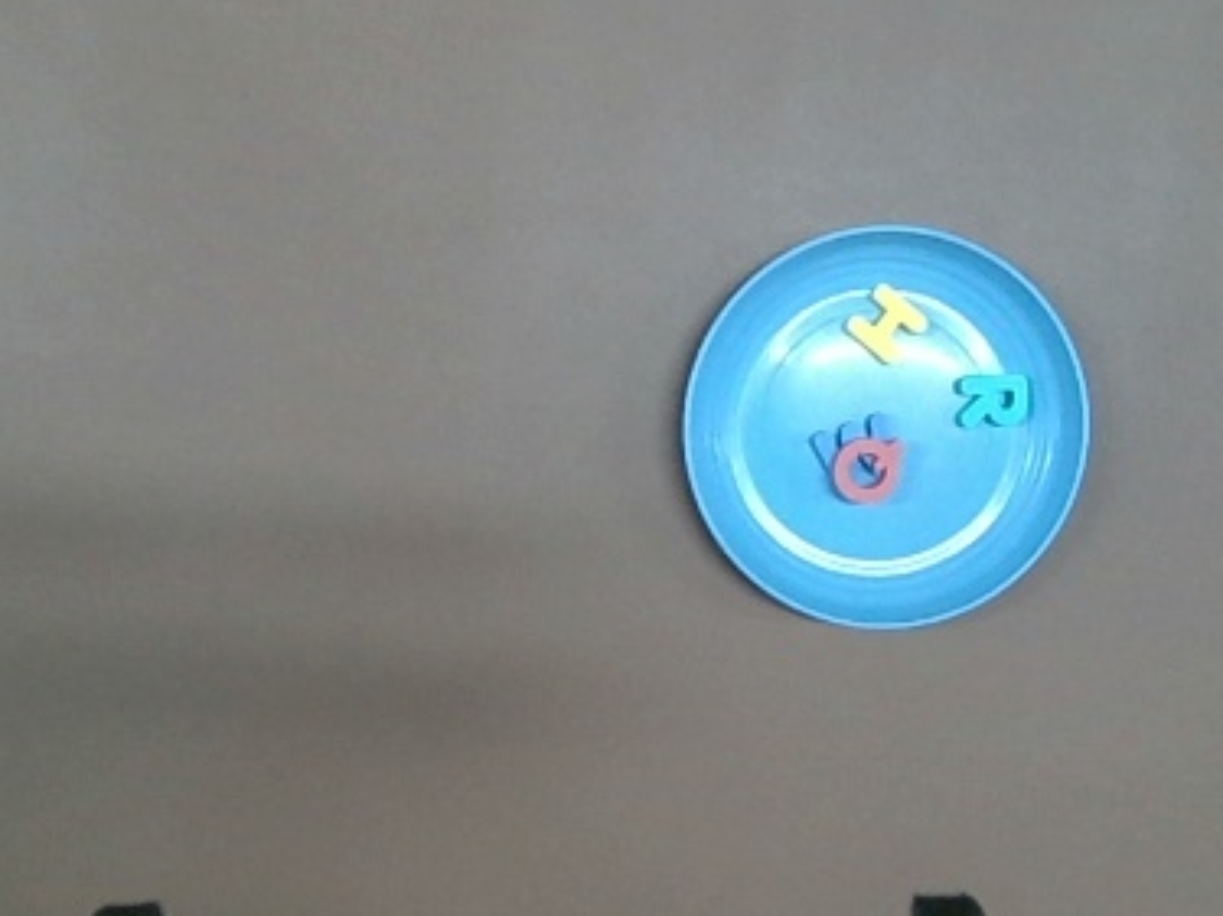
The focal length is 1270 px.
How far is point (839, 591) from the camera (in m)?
0.63
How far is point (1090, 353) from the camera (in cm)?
63.6
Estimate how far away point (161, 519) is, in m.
0.65
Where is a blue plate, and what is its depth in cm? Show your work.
Location: (885, 396)
Edge pixels: (686, 427), (1087, 427)
Apparent size = 1087 - 686 = 401 px
True size ≈ 19.7 cm
Distance from the camera = focal length · true size / apparent size = 1270 · 19.7 / 401 = 62.4 cm
